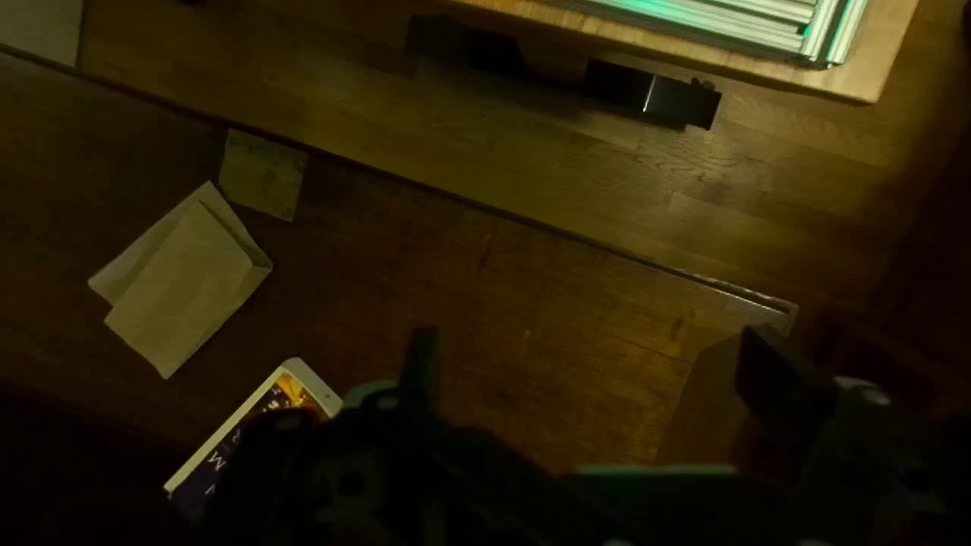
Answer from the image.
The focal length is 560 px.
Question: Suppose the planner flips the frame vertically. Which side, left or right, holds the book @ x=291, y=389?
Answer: Left

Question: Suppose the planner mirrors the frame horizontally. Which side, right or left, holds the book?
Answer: Right

